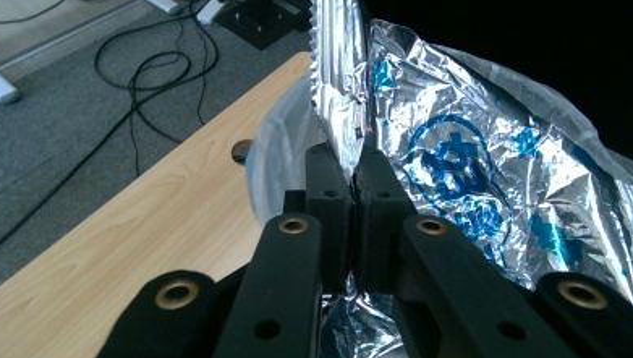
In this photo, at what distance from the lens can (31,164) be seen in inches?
47.16

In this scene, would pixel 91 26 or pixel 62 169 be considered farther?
pixel 91 26

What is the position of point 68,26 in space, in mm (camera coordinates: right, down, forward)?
(-1104, -679, 1562)

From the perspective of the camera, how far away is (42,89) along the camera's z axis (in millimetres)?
1368

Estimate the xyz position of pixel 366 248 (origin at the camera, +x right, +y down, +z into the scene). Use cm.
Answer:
(1.2, 1.7, 8.7)

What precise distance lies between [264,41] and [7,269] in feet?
4.137

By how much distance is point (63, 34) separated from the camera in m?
1.532

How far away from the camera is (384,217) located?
8.4 centimetres

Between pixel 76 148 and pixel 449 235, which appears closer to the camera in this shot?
pixel 449 235

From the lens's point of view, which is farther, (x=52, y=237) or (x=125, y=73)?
(x=125, y=73)

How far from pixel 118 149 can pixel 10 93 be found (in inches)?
18.83

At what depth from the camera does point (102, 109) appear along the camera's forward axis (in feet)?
4.418

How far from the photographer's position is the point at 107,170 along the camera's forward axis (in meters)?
1.213

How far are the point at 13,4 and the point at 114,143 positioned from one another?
98.1cm

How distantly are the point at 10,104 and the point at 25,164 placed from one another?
0.303 m

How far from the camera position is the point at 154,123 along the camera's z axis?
133.4 cm

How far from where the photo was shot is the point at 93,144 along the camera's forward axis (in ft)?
4.138

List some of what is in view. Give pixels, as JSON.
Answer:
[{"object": "foil bag", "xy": [462, 170]}]
